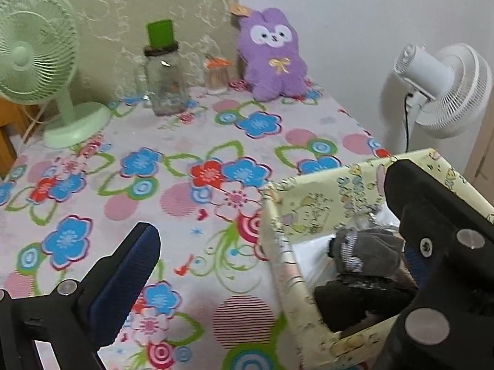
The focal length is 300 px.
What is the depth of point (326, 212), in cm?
28.2
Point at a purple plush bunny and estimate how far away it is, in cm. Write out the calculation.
Position in the image: (267, 43)
Endpoints: (245, 61), (297, 48)
Size in pixels = sqrt((297 - 245)**2 + (61 - 48)**2) = 54 px
Actual size ~ 11.6 cm
Depth = focal length * actual size / size in pixels = 300 * 11.6 / 54 = 64.4 cm
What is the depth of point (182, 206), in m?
0.36
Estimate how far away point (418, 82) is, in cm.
70.7
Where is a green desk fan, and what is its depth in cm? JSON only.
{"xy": [41, 45], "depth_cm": 33.8}
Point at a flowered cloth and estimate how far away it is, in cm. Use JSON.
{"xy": [204, 350], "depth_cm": 20.8}
